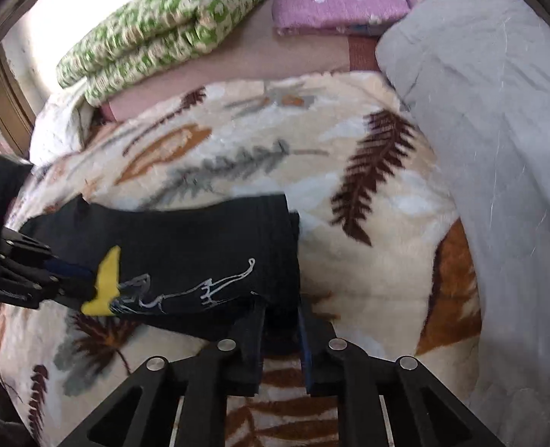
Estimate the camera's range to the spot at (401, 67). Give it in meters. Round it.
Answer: That's 0.22 m.
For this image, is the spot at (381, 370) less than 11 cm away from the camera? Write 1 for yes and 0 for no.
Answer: 1
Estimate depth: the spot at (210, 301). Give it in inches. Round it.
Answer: The depth is 4 in.
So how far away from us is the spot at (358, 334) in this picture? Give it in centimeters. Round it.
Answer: 12 cm, roughly.
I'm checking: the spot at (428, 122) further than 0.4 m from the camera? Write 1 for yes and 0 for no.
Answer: 0
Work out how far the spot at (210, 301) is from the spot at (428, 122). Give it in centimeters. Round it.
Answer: Just about 24 cm.
